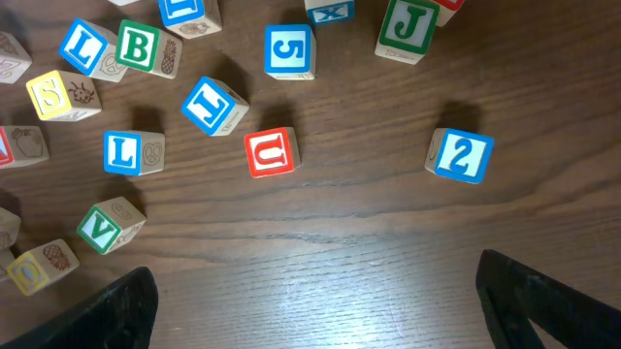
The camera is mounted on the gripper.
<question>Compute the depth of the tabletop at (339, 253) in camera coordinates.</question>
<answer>Approximately 24.5 centimeters.</answer>
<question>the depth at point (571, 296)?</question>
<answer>It's 6.6 centimeters away.</answer>
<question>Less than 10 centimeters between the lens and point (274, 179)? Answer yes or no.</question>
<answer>no</answer>
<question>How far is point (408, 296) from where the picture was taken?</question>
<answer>It's roughly 24.2 centimeters from the lens.</answer>
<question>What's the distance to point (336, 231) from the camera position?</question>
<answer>I'd say 24.3 centimeters.</answer>
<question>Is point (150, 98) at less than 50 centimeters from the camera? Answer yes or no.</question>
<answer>yes</answer>
